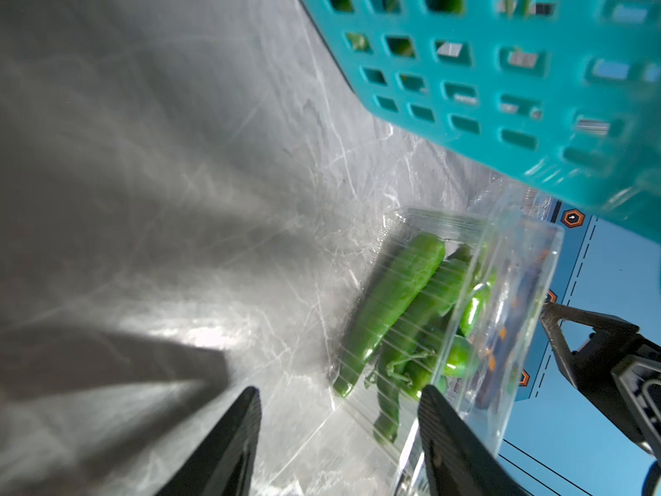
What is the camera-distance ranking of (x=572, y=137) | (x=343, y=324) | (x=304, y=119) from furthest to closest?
(x=343, y=324) > (x=304, y=119) > (x=572, y=137)

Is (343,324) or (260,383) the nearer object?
(260,383)

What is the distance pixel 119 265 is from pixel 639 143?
4.37 inches

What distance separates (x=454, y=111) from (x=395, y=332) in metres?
0.103

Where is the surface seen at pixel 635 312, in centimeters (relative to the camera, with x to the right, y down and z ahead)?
(67.9, 13.4, 58.6)

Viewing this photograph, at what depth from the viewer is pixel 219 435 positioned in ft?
0.241

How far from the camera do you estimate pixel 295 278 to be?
4.27 inches

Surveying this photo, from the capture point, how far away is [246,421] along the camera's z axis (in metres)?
0.082

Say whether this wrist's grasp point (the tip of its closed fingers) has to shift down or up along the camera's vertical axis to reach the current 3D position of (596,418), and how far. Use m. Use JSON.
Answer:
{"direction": "down", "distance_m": 0.305}

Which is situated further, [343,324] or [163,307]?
[343,324]

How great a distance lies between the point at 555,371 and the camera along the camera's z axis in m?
0.641

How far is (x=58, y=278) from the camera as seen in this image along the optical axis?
5.7 centimetres

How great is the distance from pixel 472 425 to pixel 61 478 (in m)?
0.212

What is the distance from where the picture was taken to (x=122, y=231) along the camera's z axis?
6.3 cm

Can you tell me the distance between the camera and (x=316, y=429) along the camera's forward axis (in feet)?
0.513

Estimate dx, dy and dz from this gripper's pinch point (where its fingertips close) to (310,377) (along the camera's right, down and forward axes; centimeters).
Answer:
(-1.4, 1.0, 4.1)

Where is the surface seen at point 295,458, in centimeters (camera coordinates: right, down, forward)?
(-1.8, 10.3, 14.8)

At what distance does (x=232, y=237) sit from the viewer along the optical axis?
3.27 inches

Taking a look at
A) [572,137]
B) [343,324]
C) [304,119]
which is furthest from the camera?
[343,324]

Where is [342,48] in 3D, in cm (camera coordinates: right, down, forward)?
(0.4, -5.8, 8.5)

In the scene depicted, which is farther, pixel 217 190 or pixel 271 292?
pixel 271 292

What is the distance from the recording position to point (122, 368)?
7.1cm

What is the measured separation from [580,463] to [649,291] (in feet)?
1.276

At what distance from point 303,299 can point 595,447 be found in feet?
2.795

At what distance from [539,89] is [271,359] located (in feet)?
0.372

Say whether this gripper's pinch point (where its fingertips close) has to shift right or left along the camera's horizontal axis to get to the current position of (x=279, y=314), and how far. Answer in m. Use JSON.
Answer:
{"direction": "left", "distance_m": 0.024}

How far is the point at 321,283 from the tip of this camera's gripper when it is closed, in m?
0.044
